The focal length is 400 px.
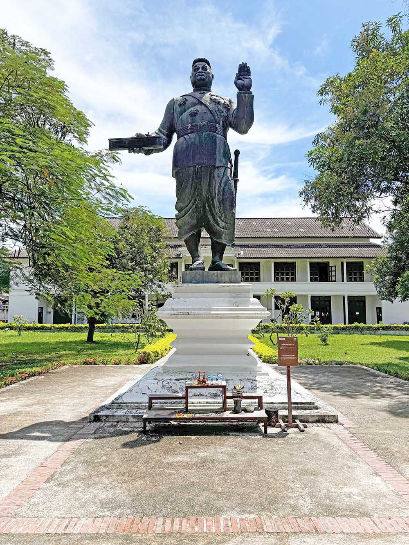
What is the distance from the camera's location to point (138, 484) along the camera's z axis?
2.97 m

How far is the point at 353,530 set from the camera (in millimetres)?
2389

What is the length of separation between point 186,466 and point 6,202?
26.5ft

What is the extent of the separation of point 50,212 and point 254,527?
8354 millimetres

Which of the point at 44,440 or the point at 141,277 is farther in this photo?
the point at 141,277

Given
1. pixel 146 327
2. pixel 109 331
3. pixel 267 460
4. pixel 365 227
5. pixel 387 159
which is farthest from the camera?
pixel 365 227

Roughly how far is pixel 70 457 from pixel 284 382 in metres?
2.74

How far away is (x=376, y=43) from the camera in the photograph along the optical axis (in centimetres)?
1088

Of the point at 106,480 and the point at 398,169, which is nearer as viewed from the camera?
the point at 106,480

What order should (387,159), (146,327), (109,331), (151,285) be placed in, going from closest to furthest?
(387,159) < (146,327) < (151,285) < (109,331)

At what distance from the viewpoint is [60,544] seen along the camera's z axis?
7.39 feet

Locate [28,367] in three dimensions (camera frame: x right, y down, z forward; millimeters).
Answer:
(-4549, 2457, 10227)

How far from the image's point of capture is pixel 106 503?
2.70 m

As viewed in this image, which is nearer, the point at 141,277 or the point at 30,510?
the point at 30,510

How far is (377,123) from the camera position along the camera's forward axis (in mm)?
9359

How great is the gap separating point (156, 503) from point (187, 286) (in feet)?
10.5

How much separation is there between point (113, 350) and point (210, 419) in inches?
447

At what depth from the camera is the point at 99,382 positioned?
798 cm

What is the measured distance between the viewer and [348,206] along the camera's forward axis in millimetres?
10633

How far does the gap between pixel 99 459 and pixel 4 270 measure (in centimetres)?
1291

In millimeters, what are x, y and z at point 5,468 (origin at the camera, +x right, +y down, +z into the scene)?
(-1681, 1655, 3344)

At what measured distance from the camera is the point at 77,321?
28328 mm

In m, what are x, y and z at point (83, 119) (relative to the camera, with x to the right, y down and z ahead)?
(-3.62, -4.56, 11.85)
